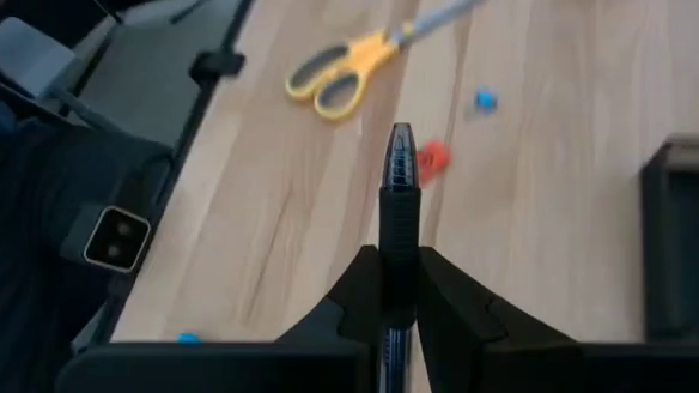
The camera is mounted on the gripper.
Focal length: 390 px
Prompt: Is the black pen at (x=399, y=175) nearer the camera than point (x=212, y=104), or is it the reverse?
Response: black pen at (x=399, y=175)

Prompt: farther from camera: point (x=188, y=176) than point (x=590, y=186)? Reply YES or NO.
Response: YES

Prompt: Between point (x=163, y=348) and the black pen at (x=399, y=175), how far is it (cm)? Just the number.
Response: 6.6

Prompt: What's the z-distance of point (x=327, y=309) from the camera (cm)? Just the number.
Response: 6.8

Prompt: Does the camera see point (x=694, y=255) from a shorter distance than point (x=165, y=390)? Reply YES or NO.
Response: NO

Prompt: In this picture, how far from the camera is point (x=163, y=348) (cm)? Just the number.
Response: 3.5

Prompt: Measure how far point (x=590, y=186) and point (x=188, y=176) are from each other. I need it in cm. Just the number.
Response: 31.4

